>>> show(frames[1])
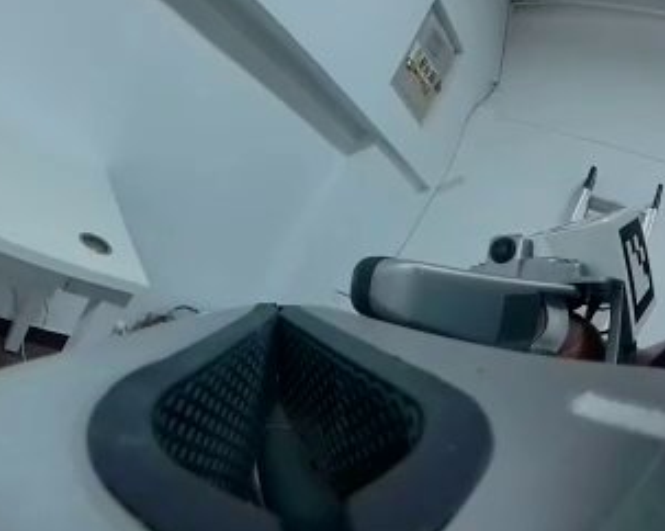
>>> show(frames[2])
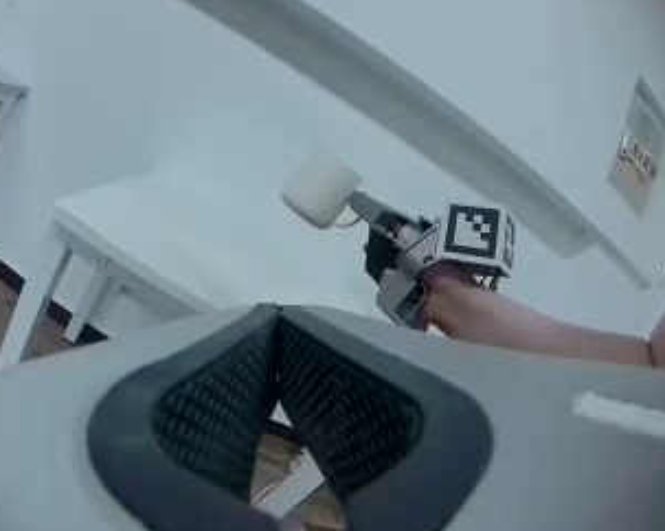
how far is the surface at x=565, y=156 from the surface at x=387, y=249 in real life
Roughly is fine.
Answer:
roughly 4ft
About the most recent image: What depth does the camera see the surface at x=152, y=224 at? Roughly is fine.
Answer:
It's roughly 2ft from the lens.
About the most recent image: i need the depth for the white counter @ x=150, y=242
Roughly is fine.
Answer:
2ft.
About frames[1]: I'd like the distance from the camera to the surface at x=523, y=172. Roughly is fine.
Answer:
Approximately 6ft.
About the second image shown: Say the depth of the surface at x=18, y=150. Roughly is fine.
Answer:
Maybe 3ft.
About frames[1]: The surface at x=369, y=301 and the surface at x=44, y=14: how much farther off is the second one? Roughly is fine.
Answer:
Looks like 1ft.
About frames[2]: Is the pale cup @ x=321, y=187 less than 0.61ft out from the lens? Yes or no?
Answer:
No
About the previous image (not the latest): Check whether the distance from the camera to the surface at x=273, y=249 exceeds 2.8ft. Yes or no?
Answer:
Yes
